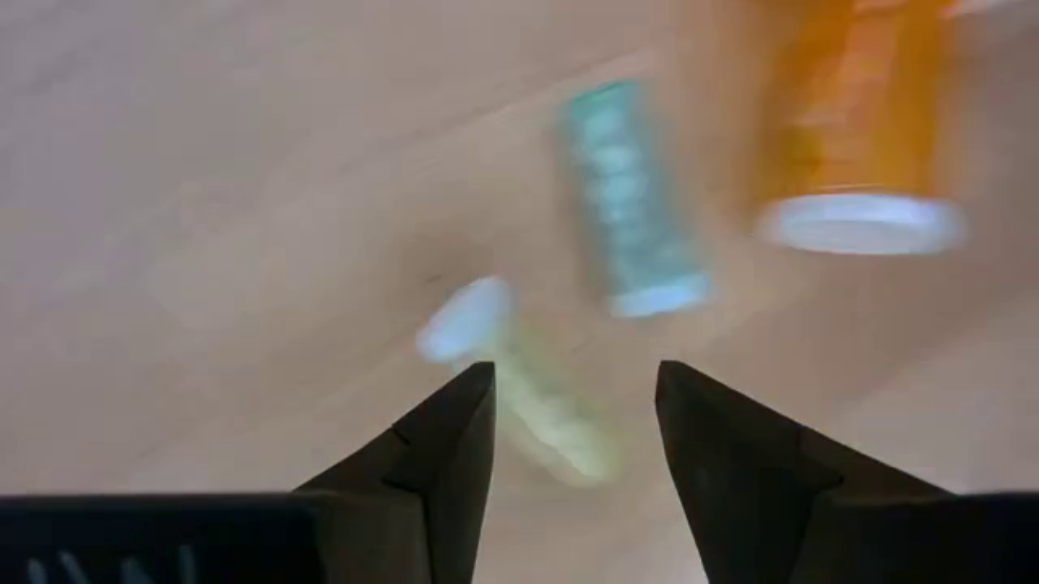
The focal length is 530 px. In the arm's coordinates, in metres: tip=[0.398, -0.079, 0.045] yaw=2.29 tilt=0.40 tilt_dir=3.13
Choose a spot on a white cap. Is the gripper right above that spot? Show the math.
White cap: at (466, 322)
Spot straight below the gripper: (511, 353)
Gap right in the image ≈ -0.013 m
Gap up in the image ≈ 0.010 m
Image right, in the arm's axes = (cos(yaw), sin(yaw)) = (cos(2.29), sin(2.29)) = (-0.659, 0.752)
Image up, in the arm's axes = (-sin(yaw), cos(yaw)) = (-0.752, -0.659)
Move = gap right × image right + gap up × image up = -0.013 × (-0.659, 0.752) + 0.010 × (-0.752, -0.659) = (0.001, -0.016) m
Target = tip + move = (0.398, -0.079) + (0.001, -0.016) = (0.399, -0.095) m
Length of the move = √(0.001² + (-0.016)²) = 0.016 m
Lined up (within 0.02 m)? 0.016 < 0.02, so yes
